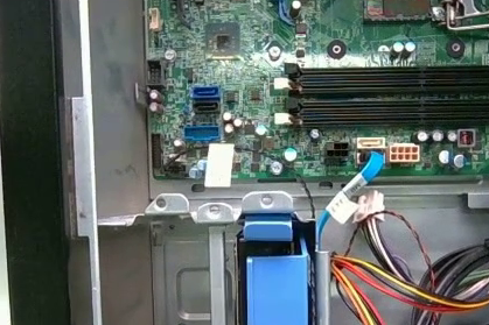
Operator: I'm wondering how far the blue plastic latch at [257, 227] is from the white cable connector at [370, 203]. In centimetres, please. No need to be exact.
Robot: 16
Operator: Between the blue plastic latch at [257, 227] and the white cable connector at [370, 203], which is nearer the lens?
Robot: blue plastic latch
